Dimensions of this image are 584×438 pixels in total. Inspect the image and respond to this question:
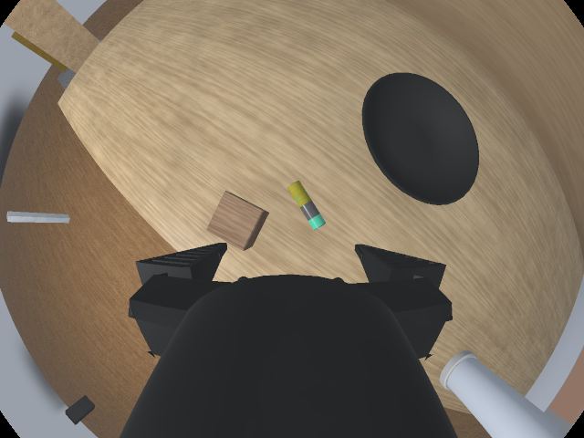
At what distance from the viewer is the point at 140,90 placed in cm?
30.0

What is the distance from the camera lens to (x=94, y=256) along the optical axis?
1062 mm

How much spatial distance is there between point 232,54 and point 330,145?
0.247 meters

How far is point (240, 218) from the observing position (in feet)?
0.781

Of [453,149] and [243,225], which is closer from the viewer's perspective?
[243,225]

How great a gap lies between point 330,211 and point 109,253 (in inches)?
58.26

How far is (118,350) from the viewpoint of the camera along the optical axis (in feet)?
3.425

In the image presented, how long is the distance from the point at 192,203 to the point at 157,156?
108 mm

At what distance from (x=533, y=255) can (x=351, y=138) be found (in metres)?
0.517

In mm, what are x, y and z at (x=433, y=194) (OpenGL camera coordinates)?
(195, 33, -253)

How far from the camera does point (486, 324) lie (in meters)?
0.274

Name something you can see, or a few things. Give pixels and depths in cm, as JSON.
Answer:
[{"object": "battery", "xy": [306, 204], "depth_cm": 27.0}, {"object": "cube", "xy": [237, 221], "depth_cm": 23.8}, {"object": "bowl", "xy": [421, 138], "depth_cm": 28.2}]

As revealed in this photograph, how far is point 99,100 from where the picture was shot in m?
0.304

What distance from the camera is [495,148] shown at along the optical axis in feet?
0.924

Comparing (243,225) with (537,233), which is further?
(537,233)

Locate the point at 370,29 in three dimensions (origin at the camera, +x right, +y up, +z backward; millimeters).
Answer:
(153, 372, -293)

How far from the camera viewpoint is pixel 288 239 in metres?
0.287
